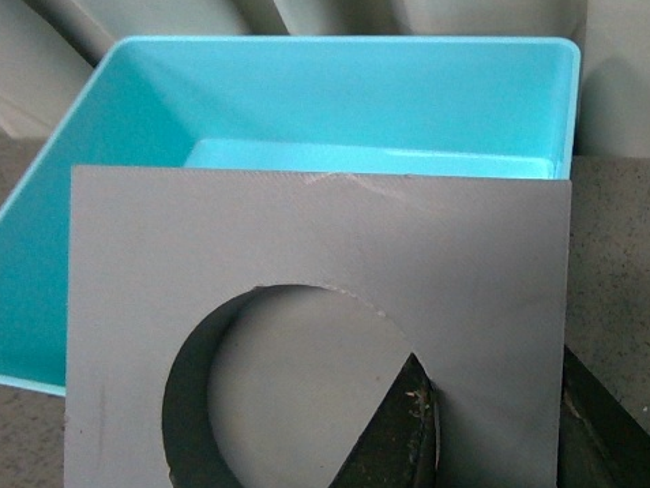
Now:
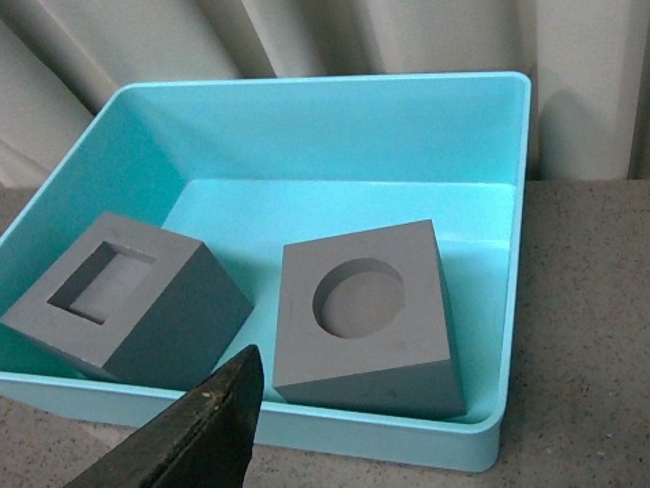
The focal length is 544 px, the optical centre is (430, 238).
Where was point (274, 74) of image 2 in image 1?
[287, 30]
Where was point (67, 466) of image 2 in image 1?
hidden
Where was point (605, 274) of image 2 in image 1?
[647, 271]
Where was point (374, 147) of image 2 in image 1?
[397, 114]
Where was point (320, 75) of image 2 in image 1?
[340, 34]
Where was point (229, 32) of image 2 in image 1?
out of view
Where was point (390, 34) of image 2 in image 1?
out of view
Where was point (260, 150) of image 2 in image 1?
[273, 112]
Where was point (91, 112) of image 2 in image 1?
[92, 62]
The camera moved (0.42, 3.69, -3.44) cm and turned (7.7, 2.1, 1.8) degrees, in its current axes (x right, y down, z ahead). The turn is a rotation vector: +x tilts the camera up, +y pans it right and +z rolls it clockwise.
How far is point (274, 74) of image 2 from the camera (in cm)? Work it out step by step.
In image 1: (287, 30)
Lens distortion: small
Without the rotation = (287, 30) rotated by (-7.7, -2.1, -1.8) degrees = (267, 113)
Parallax in y = 113 - 74 = 39 px
Pixels from centre = 113 - 238 = -125 px
Depth = (focal length × move down - pixels from centre × move ahead) / parallax = (544 × 3.69 - (-125) × (-3.44)) / 39 = (2007.36 - 430) / 39 = 1577.36 / 39 = 40.4 cm
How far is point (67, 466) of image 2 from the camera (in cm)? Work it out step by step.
In image 1: hidden, so can't triangulate
Estimated depth ≈ 34.5 cm
